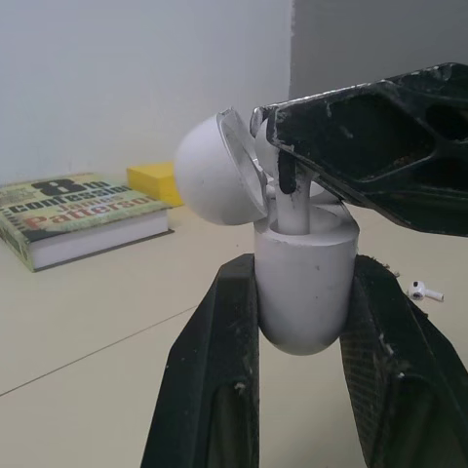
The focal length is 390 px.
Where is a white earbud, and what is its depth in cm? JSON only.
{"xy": [417, 292], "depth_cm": 33.7}
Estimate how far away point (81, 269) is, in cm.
38.7
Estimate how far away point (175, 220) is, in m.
0.523
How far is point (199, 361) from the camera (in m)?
0.062
